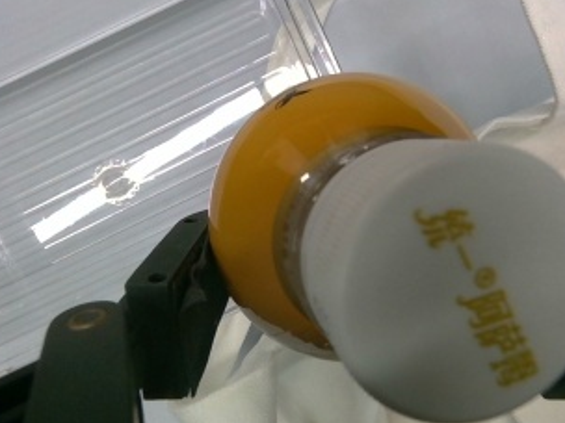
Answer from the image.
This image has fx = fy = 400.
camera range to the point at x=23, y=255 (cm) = 25
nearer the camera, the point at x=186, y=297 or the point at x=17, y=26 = point at x=186, y=297
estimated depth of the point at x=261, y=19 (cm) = 23
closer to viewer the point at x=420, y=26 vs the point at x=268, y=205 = point at x=268, y=205
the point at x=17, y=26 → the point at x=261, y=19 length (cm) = 13
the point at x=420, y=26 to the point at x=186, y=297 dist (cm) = 22
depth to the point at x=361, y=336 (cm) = 5
